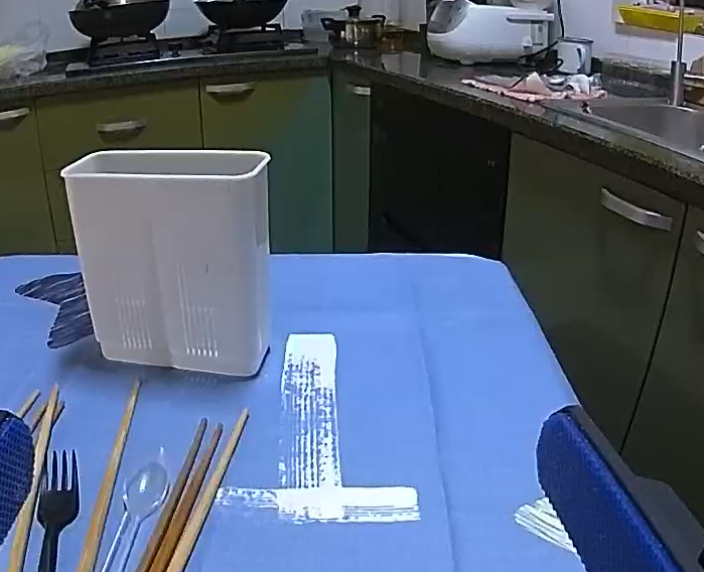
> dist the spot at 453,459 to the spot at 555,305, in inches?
28 inches.
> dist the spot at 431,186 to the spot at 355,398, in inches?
39 inches.
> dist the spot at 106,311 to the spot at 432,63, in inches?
53 inches.
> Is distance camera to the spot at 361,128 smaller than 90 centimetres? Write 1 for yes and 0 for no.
0
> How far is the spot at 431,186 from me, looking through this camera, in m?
1.37 metres.
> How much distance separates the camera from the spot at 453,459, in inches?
15 inches.
